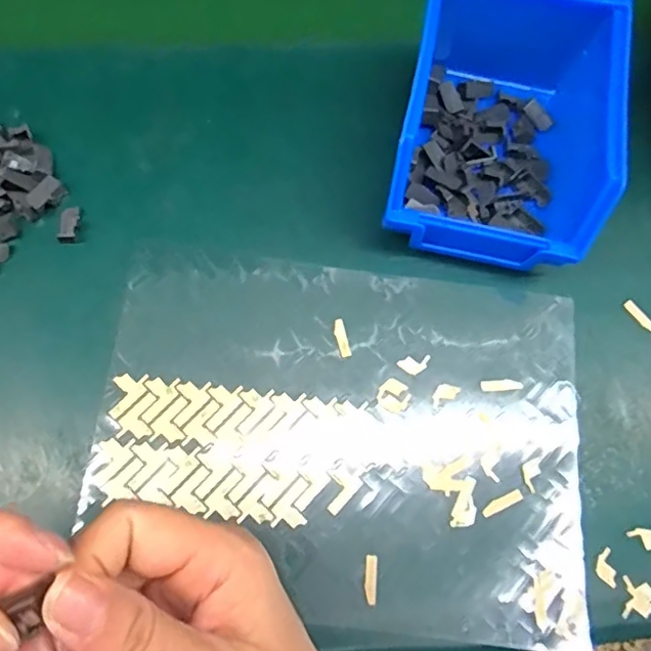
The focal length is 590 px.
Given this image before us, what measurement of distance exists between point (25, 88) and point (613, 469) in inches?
15.95

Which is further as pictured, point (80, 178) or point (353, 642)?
point (80, 178)

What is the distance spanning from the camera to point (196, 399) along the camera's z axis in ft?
1.017

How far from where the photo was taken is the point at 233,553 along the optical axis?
182 mm

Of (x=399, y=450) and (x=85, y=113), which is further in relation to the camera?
(x=85, y=113)

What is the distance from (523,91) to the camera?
37.2 cm

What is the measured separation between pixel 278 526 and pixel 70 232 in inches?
7.63

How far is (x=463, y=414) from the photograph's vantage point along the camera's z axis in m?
0.319

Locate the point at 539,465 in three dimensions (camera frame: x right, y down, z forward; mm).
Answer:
(111, 73, 314)

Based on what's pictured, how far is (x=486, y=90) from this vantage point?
0.370 meters

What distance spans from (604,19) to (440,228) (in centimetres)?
14.7

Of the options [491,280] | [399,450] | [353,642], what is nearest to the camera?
[353,642]

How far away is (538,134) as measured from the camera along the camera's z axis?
1.199ft

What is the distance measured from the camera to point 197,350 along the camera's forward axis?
31.8 centimetres

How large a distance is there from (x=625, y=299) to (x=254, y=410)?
22.1 centimetres

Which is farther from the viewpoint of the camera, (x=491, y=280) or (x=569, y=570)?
(x=491, y=280)

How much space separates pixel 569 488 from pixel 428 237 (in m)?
0.149

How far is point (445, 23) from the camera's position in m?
0.346

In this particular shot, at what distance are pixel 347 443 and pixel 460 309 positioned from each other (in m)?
0.099

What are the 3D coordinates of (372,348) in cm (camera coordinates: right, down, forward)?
(2.5, 1.3, 32.5)

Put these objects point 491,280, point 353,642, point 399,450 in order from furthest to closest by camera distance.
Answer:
point 491,280
point 399,450
point 353,642

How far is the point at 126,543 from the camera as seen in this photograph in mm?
176

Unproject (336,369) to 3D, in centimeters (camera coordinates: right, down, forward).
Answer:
(0.6, 2.3, 32.0)
